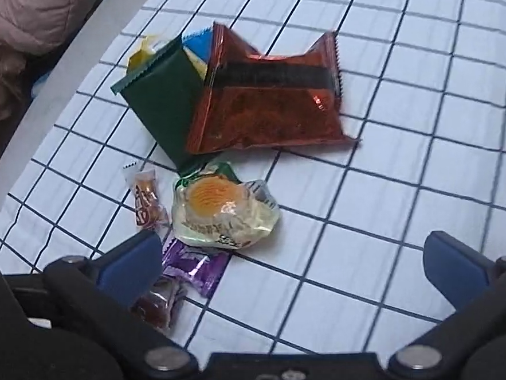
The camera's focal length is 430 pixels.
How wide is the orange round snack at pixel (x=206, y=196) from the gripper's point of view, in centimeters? Just about 3.0 cm.
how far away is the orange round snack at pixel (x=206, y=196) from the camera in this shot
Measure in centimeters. Approximately 24.3 cm.
